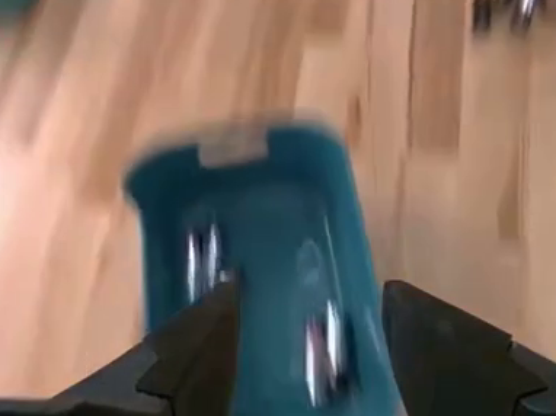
Test item: indicate whether the teal bin at (261,277) is located left or right of the gripper. Return JSON.
Answer: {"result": "left"}
